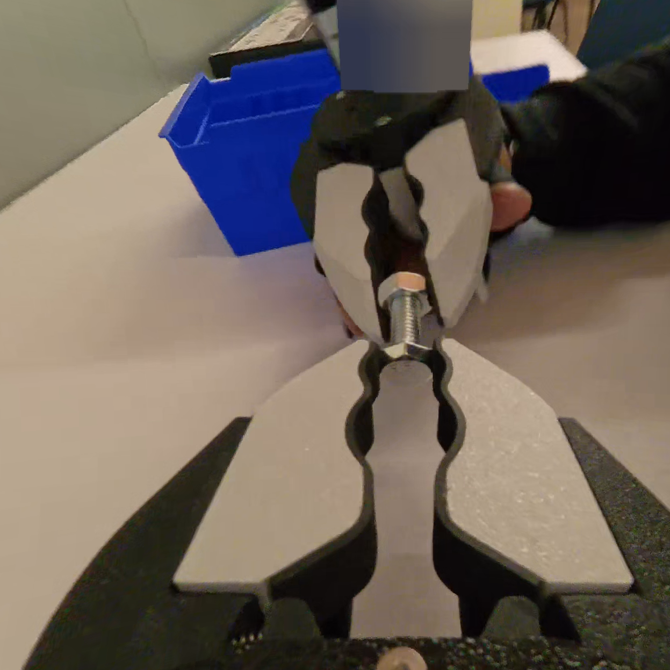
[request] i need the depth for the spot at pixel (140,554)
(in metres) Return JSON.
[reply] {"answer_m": 0.069}
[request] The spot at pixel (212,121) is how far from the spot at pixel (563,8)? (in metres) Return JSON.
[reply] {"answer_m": 4.371}
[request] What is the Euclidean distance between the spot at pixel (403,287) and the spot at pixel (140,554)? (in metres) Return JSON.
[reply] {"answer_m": 0.102}
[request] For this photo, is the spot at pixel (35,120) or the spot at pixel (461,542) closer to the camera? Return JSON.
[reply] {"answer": "spot at pixel (461,542)"}
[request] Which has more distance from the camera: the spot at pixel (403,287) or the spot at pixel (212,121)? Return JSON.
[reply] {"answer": "spot at pixel (212,121)"}
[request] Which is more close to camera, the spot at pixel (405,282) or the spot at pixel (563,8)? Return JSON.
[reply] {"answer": "spot at pixel (405,282)"}
